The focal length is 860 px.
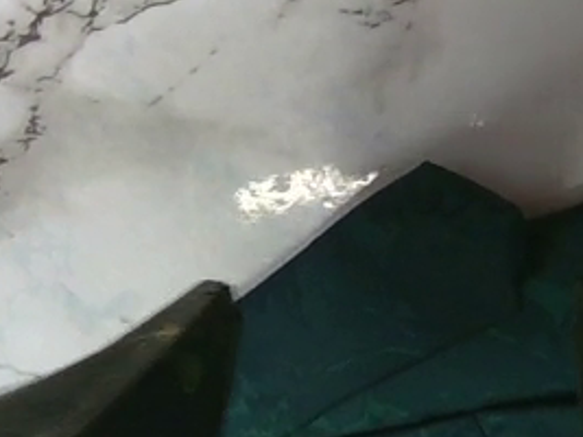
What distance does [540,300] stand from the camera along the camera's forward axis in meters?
0.16

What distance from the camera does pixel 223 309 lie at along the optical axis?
0.15 m

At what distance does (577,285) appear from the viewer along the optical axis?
141mm

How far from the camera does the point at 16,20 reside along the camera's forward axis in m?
0.18

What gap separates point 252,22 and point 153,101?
0.03 meters

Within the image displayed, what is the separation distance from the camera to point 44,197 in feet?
0.67

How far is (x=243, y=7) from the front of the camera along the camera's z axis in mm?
161

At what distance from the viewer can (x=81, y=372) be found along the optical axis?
0.11 m

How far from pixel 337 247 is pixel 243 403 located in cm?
5.1

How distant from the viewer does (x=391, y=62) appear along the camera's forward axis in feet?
0.51

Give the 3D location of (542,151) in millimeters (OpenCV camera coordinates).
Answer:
(46, -12, 151)

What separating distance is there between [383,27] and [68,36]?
0.07m

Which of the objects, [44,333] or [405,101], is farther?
[44,333]

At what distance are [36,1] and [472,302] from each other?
10.5 cm

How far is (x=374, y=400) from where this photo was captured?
187 millimetres

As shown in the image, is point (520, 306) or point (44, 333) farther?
point (44, 333)

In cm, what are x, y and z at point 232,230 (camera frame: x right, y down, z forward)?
(-1.2, 0.2, 18.9)

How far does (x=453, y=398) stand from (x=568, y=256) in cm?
4.5

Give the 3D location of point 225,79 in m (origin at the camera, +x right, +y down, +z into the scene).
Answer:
(-0.012, -0.027, 0.170)

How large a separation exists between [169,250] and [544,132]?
0.09 metres
